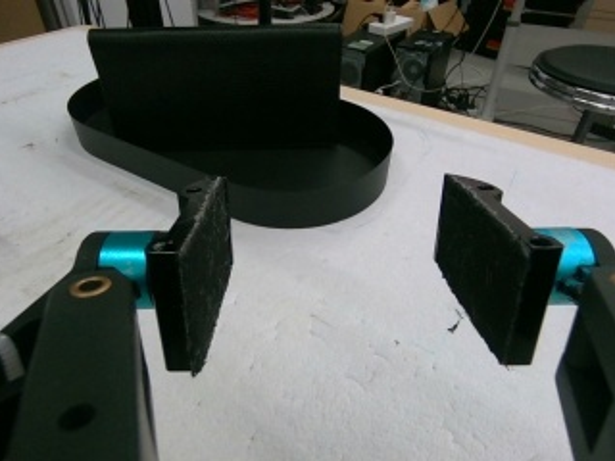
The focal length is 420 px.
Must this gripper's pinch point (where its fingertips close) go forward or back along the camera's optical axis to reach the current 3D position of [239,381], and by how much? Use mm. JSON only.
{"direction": "forward", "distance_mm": 81}

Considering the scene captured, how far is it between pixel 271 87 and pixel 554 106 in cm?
211.0

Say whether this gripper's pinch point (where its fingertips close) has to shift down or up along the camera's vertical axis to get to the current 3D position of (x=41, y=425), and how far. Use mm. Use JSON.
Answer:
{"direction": "down", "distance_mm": 17}

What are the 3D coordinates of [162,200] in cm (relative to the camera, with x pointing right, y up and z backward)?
(-10.4, 2.1, -29.9)

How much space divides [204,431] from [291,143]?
0.243 m

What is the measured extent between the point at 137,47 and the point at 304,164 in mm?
151

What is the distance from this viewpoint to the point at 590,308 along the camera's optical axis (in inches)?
2.80

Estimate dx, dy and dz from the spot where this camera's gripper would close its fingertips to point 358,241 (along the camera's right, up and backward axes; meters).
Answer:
(0.026, 0.000, -0.158)

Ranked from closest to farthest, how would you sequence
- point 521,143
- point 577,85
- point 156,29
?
point 156,29 → point 521,143 → point 577,85

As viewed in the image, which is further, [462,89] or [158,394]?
[462,89]

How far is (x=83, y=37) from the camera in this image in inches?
24.14

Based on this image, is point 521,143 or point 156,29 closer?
point 156,29

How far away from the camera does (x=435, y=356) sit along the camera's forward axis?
0.206 meters

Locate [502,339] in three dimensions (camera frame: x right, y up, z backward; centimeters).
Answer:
(4.0, -2.2, -8.5)

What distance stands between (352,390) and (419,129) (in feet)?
0.908

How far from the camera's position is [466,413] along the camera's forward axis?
183 millimetres

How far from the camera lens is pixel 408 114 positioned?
421mm

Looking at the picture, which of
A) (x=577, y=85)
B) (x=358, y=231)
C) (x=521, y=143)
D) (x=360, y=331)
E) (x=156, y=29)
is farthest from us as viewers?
(x=577, y=85)

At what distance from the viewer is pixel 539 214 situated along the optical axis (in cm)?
29.5

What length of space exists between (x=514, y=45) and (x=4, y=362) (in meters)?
1.829

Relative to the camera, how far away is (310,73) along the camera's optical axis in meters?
0.323

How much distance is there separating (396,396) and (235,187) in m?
0.154

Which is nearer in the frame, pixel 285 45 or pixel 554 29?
pixel 285 45

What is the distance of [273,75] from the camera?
1.054 ft

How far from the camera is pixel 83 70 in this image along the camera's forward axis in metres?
0.508

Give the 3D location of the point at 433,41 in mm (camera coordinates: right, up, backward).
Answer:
(508, 766, -1689)

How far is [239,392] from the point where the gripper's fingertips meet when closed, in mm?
109
